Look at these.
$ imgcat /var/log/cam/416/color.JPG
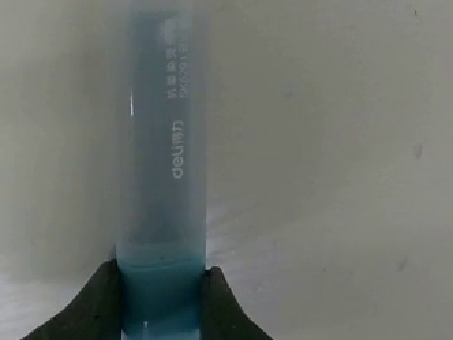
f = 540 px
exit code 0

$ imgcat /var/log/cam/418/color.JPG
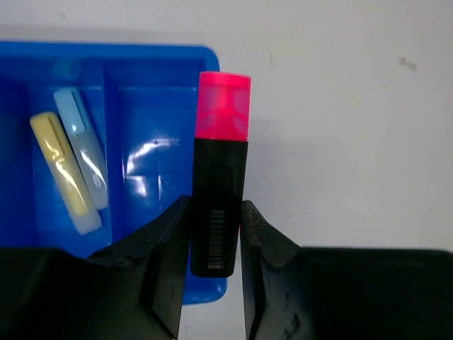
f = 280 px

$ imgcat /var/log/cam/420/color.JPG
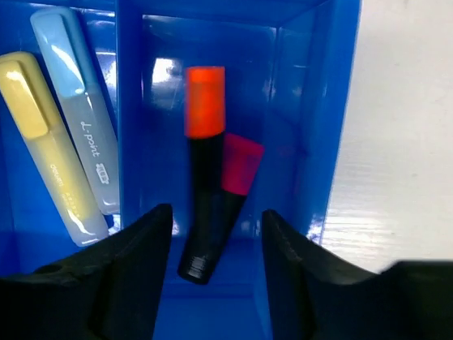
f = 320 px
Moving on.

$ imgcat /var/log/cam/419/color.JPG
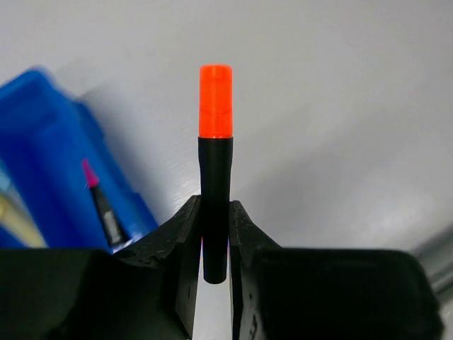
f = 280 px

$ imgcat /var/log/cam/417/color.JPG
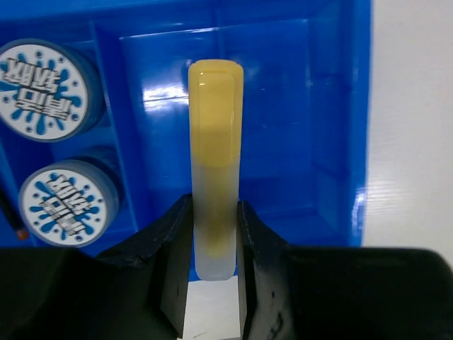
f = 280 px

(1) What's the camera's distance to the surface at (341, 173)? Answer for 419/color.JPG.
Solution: 12.9 inches
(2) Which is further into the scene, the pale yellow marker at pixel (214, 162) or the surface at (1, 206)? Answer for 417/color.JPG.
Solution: the surface at (1, 206)
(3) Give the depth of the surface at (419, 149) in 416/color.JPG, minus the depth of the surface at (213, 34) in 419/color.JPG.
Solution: -7.1 inches
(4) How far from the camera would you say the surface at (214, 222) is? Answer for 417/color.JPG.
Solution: 5.6 inches
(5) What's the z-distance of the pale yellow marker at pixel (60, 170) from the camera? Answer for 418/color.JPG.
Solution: 9.9 inches
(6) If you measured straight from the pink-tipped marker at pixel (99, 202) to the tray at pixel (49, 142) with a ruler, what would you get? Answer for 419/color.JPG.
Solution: 4.0 inches
